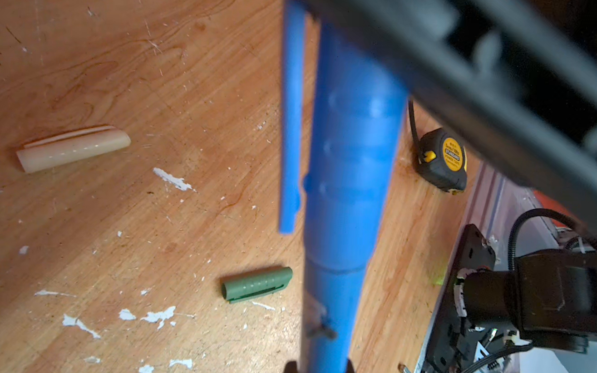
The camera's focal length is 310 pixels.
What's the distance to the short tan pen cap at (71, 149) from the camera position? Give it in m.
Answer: About 0.199m.
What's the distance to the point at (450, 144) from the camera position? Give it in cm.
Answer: Roughly 38.5cm.
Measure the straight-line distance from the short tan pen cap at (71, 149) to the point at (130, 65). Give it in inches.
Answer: About 3.1in.
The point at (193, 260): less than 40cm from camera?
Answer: yep
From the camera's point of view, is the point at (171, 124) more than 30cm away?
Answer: nope
